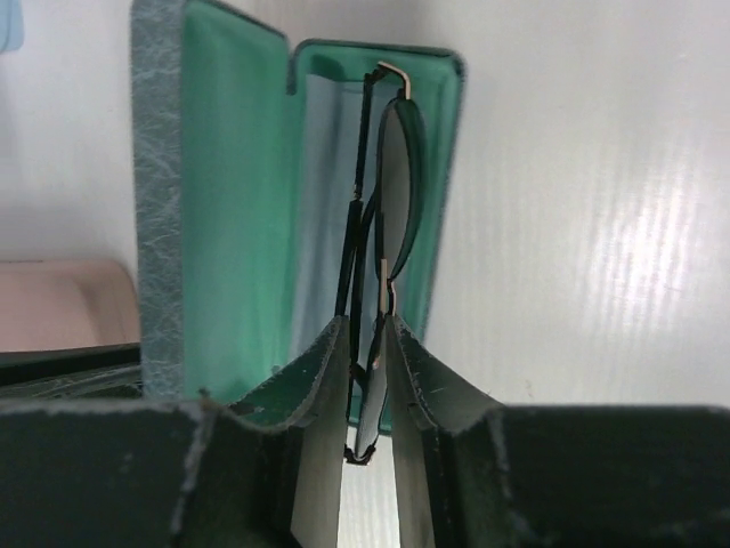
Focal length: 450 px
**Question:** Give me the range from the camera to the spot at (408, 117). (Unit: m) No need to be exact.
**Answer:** 0.17 meters

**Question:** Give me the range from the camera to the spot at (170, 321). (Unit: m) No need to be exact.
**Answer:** 0.13 meters

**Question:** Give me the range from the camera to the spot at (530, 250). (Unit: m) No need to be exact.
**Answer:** 0.18 meters

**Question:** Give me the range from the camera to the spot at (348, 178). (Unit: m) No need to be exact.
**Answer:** 0.18 meters

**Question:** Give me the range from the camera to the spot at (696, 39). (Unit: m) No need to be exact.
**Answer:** 0.15 meters

